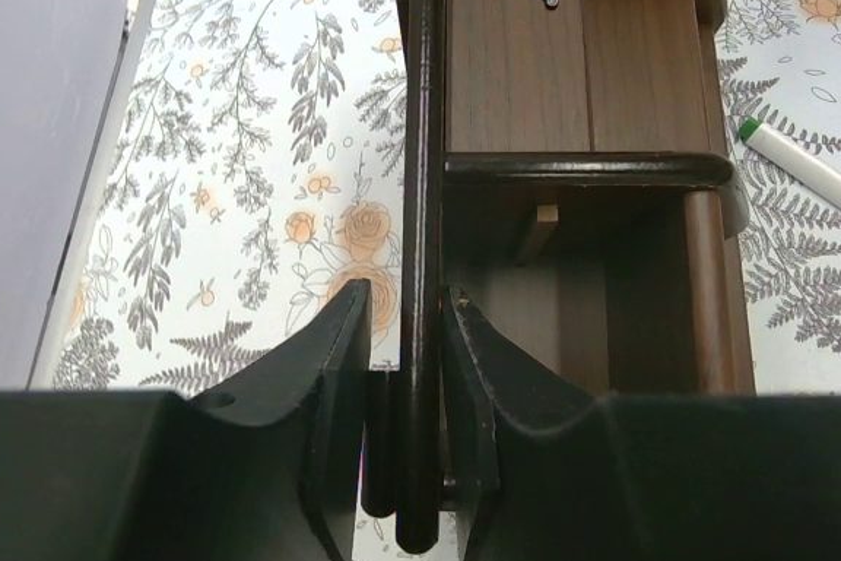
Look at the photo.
the white pen sideways correction (cm): 17 right
TCP to the white pen along tool axis (cm): 13
